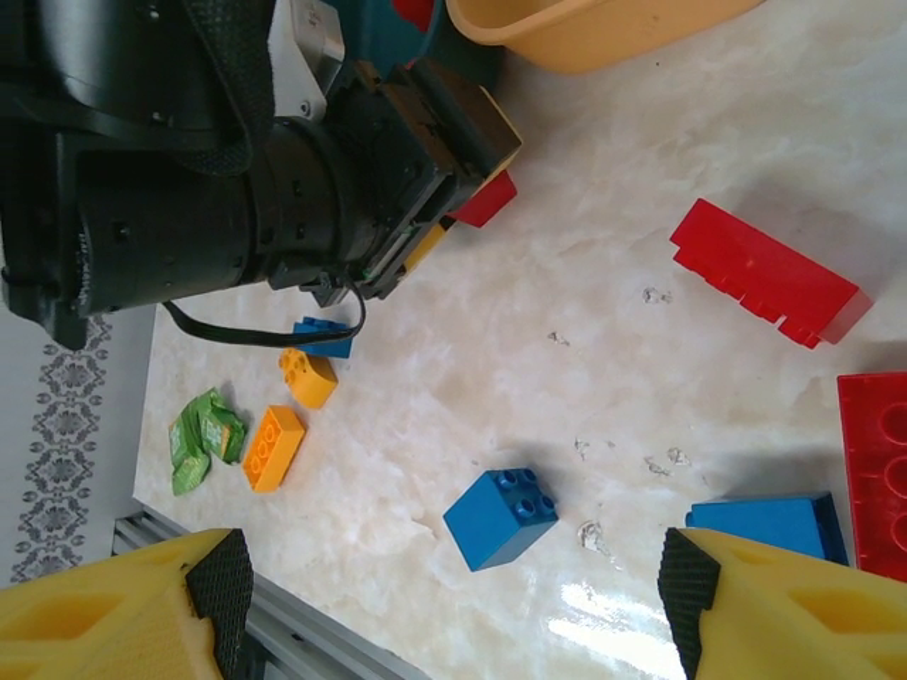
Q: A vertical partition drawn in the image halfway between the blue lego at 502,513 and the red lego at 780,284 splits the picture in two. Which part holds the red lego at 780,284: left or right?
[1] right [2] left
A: [1] right
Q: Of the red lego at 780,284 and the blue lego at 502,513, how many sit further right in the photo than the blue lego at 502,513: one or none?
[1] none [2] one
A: [2] one
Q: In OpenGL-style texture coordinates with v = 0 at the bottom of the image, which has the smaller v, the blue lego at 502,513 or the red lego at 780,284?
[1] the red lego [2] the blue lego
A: [2] the blue lego
